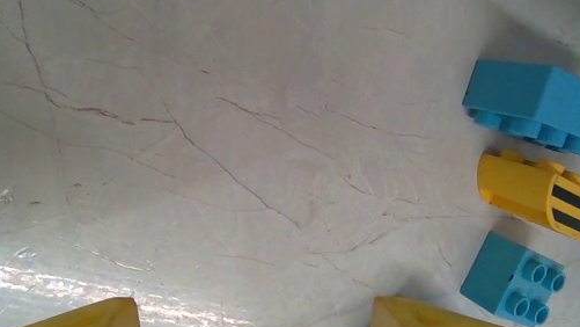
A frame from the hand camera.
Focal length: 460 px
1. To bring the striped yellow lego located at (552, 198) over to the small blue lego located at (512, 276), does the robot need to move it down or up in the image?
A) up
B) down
B
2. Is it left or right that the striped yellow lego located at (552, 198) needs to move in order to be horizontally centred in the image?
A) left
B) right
A
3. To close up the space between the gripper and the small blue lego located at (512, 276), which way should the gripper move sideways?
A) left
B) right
B
